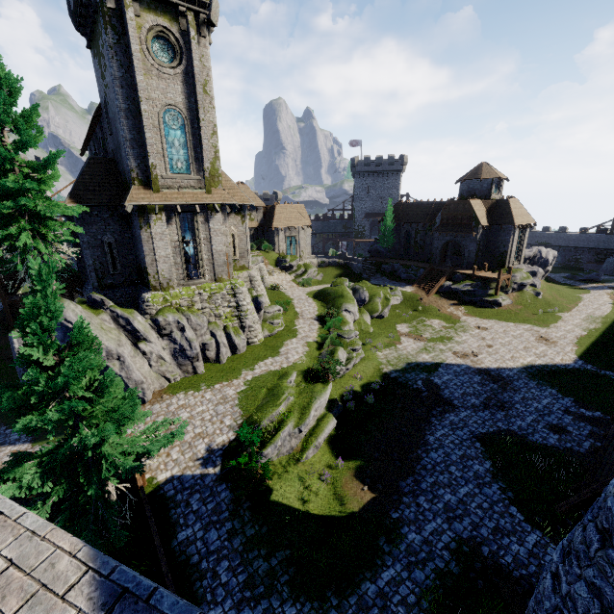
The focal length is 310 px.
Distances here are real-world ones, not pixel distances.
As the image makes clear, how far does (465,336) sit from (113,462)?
30207 mm

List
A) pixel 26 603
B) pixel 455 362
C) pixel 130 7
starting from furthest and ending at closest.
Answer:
pixel 455 362, pixel 130 7, pixel 26 603

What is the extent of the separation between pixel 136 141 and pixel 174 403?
51.6 feet

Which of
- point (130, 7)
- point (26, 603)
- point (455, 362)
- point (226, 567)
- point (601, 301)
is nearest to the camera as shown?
point (26, 603)

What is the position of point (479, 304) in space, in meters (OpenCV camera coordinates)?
(21.22, -0.29, 37.77)

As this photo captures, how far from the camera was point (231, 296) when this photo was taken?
23.6 meters

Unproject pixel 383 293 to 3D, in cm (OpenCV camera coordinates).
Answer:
(958, -173, 3846)

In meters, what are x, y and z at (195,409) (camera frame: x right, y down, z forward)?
(-6.29, 5.82, 17.47)

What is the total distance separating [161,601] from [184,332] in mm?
19388

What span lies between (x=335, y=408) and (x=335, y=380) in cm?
326

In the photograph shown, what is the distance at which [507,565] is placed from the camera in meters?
11.5

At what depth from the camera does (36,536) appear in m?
2.40

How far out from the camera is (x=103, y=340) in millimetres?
16850

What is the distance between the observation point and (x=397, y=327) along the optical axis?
33150 mm

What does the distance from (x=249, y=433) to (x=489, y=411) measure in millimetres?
15607

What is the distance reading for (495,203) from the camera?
41.6 m

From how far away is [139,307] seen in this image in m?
21.9

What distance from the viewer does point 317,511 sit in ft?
44.5

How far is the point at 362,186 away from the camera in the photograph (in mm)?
67811

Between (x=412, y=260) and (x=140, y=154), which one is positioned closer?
(x=140, y=154)

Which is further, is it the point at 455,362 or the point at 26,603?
the point at 455,362

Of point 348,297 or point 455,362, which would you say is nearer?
point 455,362

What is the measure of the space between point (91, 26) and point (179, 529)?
27099 millimetres
